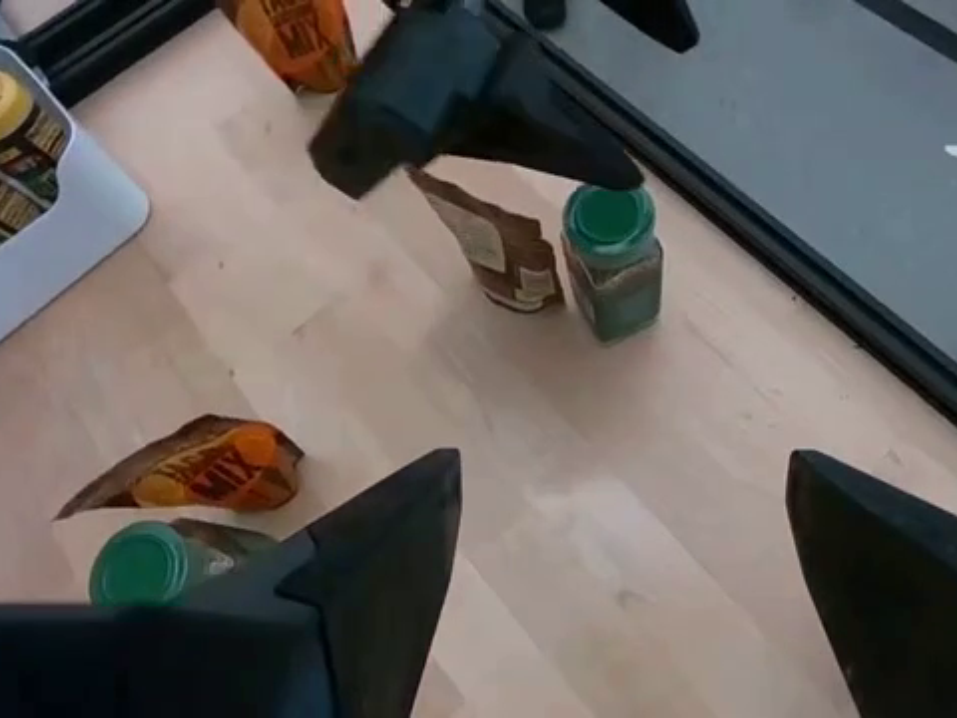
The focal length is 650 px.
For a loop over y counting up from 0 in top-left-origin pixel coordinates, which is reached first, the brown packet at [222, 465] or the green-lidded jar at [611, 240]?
the green-lidded jar
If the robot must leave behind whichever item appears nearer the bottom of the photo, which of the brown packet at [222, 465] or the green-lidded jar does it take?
the green-lidded jar
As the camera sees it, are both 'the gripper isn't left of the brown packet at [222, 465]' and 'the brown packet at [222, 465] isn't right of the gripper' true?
yes
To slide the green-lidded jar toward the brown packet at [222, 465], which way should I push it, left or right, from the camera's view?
left
